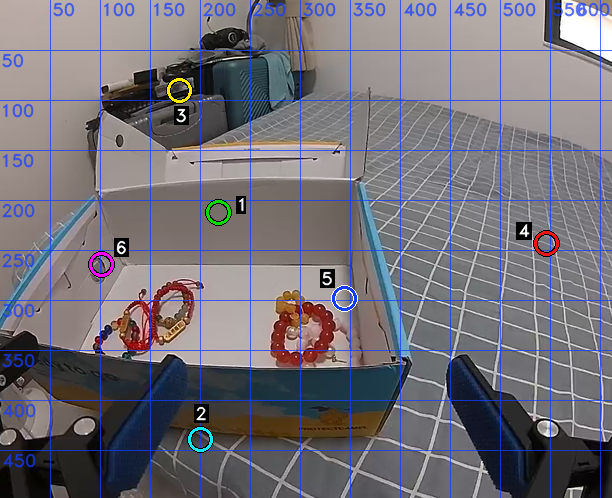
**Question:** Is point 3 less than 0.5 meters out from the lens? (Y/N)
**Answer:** N.

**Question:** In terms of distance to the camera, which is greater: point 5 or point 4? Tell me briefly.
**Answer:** Measured from the camera, the farther of point 5 and point 4 is point 4.

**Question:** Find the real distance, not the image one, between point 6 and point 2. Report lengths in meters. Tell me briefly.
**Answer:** The straight-line distance between point 6 and point 2 is 0.267 meters.

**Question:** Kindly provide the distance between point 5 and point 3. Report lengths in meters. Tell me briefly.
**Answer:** As the crow flies, point 5 to point 3 is 0.956 meters.

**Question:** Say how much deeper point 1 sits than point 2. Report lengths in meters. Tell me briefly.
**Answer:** Point 1 is more remote from the camera than point 2 by 0.142 meters.

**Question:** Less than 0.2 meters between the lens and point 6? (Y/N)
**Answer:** N.

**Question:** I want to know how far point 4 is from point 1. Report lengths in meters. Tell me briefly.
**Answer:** Straight-line distance, point 4 to point 1: 0.557 meters.

